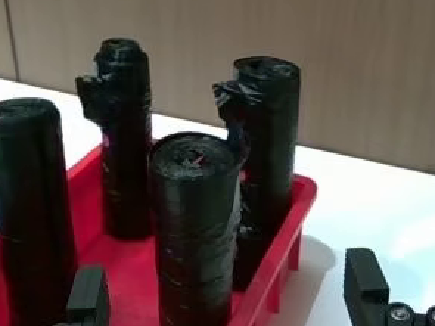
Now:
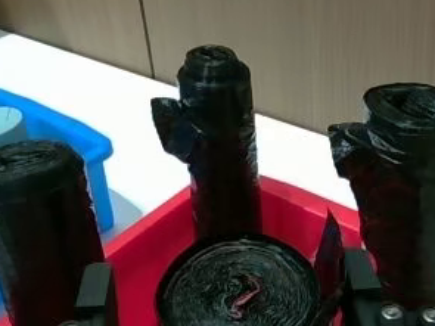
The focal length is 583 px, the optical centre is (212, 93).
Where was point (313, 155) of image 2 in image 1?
hidden
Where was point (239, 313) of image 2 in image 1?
[198, 165]
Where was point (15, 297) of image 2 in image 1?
[7, 213]
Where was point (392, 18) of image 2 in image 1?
[229, 23]
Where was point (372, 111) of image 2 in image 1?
[240, 71]
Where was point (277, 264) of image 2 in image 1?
[211, 145]
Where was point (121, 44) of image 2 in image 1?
out of view
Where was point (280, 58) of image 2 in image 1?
hidden
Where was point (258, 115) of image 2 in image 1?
hidden
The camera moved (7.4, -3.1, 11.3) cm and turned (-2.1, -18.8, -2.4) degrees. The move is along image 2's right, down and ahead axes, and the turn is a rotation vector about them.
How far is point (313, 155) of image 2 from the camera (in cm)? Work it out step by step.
In image 1: hidden, so can't triangulate
Depth ≈ 51.1 cm
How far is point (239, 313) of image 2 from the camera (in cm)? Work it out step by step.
In image 1: (198, 165)
Lens distortion: small
With the camera's turn undone = (198, 165) rotated by (2.1, 18.8, 2.4) degrees = (392, 150)
Shift in y = 150 - 313 = -163 px
Pixels from centre = 150 - 93 = 57 px
Depth = (focal length * move down - pixels from centre * move ahead) / shift = (583 * (-3.1) - 57 * 11.3) / (-163) = (-1807.3 - 644.1) / (-163) = -2451.4 / (-163) = 15.0 cm
